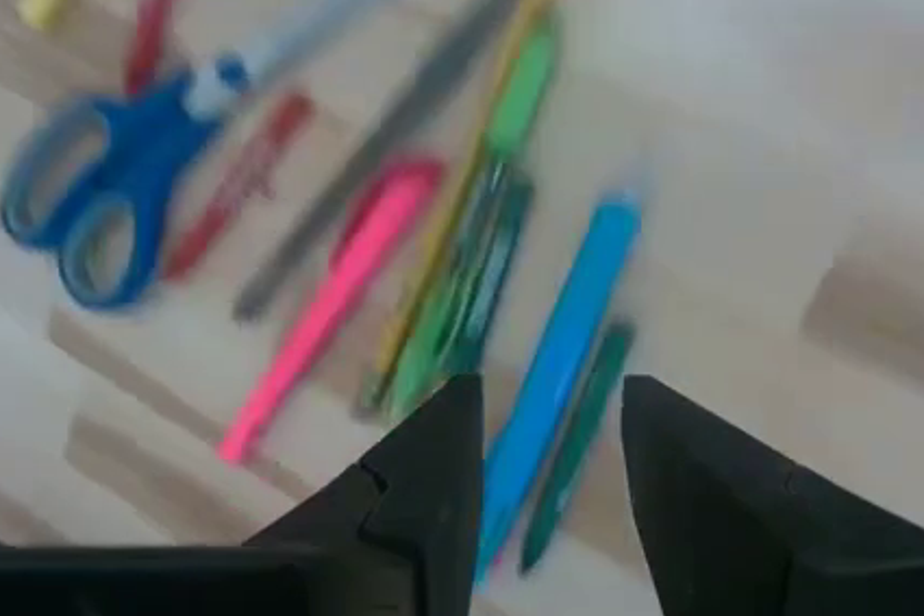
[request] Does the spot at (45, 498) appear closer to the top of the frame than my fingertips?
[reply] no
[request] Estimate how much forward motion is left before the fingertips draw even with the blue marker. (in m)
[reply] 0.09 m
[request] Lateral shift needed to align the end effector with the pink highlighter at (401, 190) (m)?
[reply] 0.04 m left
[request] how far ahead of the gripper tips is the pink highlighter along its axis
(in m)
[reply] 0.13 m
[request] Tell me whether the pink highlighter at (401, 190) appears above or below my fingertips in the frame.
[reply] above
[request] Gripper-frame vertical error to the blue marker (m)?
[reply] 0.07 m down
